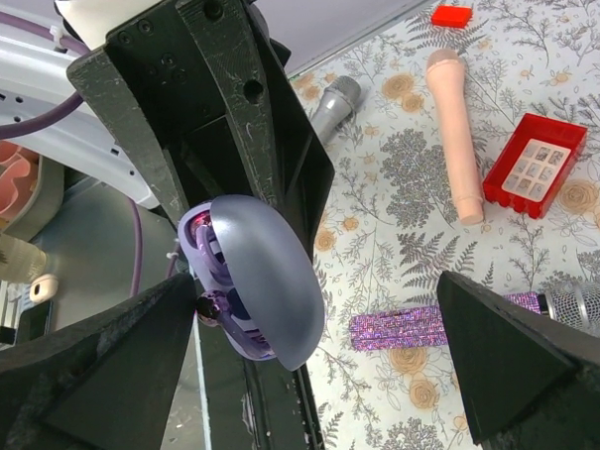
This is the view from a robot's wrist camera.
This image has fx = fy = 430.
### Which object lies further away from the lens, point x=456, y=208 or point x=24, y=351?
Point x=456, y=208

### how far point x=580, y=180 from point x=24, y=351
About 49.2 centimeters

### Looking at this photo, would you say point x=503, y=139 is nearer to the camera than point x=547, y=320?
No

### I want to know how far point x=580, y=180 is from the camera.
About 42.9 centimeters

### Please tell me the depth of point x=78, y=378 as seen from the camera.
About 8.0 centimeters

